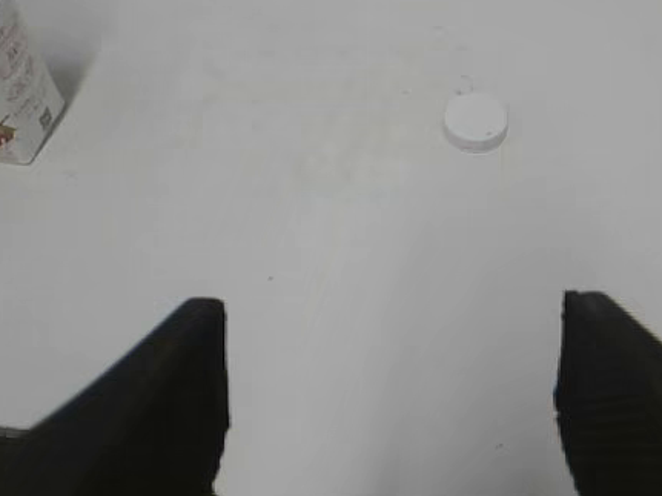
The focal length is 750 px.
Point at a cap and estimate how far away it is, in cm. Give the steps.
Location: (475, 122)
Edges: (443, 122), (507, 122)
Size in pixels = 507 - 443 = 64 px
True size ≈ 4.0 cm
Depth = focal length · true size / size in pixels = 750 · 4.0 / 64 = 46.9 cm
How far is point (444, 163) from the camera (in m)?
0.445
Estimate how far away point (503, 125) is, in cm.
46.0
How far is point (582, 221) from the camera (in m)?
0.423
